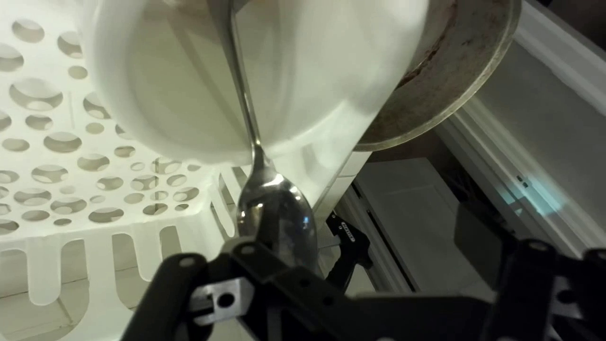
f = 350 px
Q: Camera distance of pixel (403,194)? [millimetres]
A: 2536 mm
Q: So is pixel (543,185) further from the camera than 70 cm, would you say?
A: yes
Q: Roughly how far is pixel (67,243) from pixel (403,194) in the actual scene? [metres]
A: 2.410 m
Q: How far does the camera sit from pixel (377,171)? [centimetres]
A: 259.8 cm
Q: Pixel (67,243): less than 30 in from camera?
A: yes
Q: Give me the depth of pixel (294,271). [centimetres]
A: 9.7 cm
